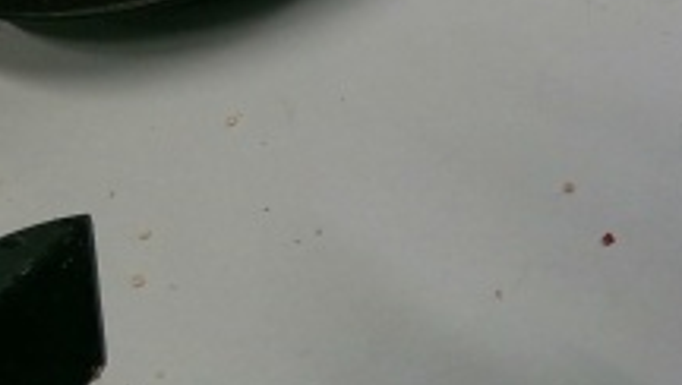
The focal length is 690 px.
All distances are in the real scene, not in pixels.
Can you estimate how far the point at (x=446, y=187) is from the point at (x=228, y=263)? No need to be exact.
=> That's roughly 54 mm.
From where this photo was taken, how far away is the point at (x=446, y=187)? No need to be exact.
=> The depth is 161 mm.
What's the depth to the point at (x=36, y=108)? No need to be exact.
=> Roughly 211 mm.
